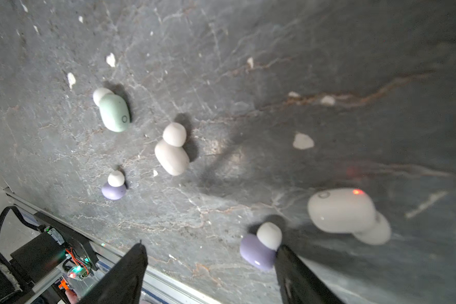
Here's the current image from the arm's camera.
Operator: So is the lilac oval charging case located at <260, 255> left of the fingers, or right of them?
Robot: Right
